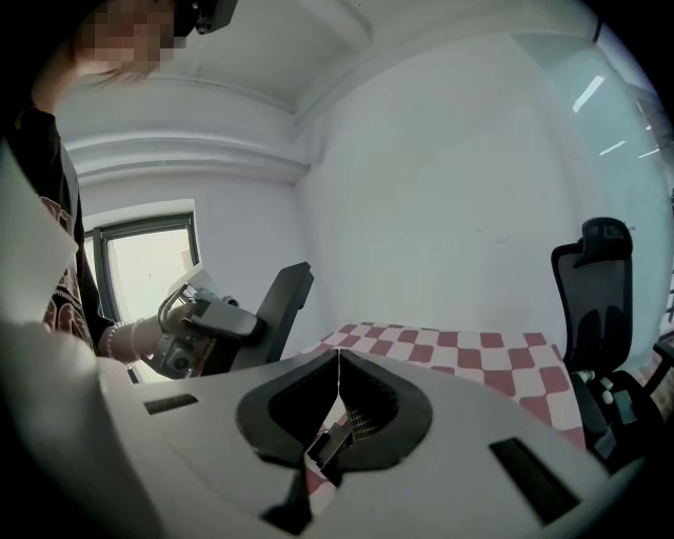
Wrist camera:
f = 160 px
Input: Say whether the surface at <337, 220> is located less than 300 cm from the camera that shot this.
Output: Yep.
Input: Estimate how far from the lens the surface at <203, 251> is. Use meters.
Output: 1.048 m.
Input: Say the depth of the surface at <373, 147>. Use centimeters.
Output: 100.4 cm.
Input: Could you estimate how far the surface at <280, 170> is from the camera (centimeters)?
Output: 134.7 cm.
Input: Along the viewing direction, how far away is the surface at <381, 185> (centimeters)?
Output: 104.4 cm.
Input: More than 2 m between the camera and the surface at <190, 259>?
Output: Nope.
